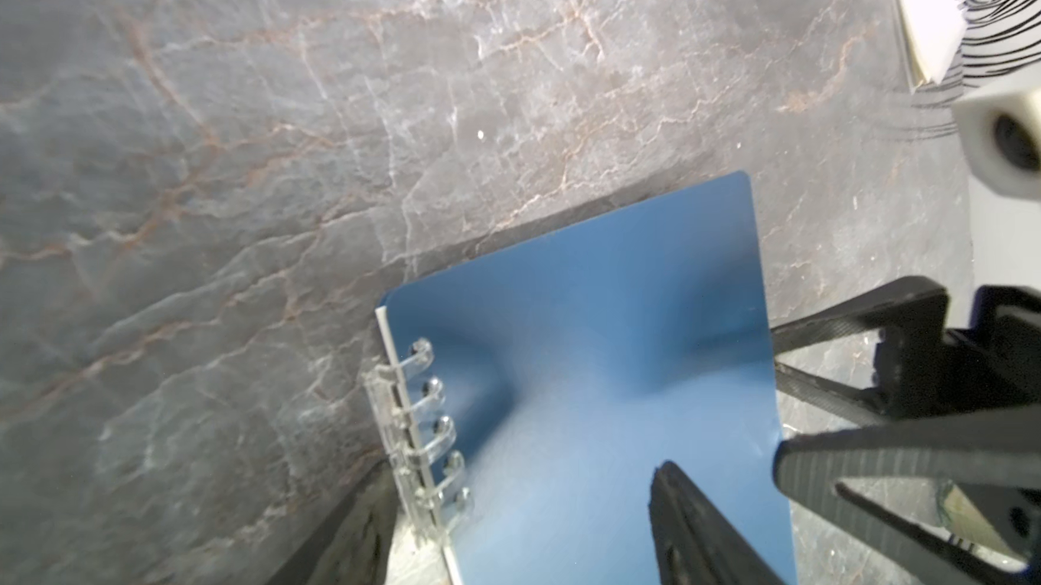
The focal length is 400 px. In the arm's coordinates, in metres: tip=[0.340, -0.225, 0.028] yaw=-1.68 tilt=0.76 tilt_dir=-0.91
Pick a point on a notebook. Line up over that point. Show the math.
Notebook: at (584, 362)
Going straight down, the gripper lands at: (492, 446)
Error right in the picture: about 0.033 m
Error up in the picture: about 0.018 m
Picture right, in the arm's axes = (cos(yaw), sin(yaw)) = (cos(-1.68), sin(-1.68)) = (-0.109, -0.994)
Picture up, in the arm's axes = (-sin(yaw), cos(yaw)) = (0.994, -0.109)
Move = error right * picture right + error up * picture up = 0.033 * (-0.109, -0.994) + 0.018 * (0.994, -0.109) = (0.014, -0.035) m
Goal = tip + move = (0.340, -0.225) + (0.014, -0.035) = (0.354, -0.260) m
Length of the move = sqrt(0.014^2 + (-0.035)^2) = 0.038 m
Lined up to begin with (within 0.02 m)? 0.038 >= 0.02, so no
